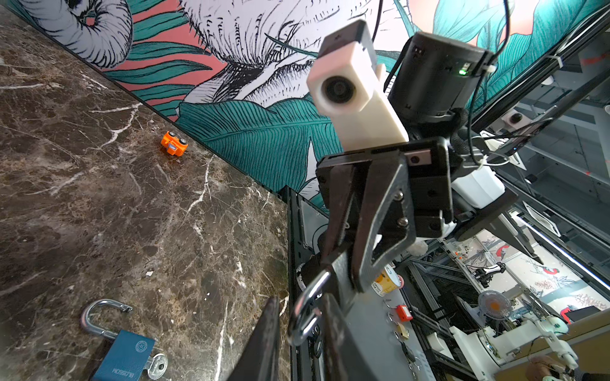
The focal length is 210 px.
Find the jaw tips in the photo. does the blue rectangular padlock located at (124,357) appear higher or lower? Lower.
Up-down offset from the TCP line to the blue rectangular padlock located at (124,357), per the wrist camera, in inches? Down 5.3 inches.
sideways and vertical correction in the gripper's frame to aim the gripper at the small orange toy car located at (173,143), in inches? Left 9.3 inches, then down 1.3 inches.
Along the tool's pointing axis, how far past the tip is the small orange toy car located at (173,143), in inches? 13.6 inches.
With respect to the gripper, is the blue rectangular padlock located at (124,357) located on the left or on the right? Left.
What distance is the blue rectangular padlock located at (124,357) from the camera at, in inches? 7.7 inches.
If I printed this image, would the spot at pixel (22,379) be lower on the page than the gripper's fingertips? Yes.
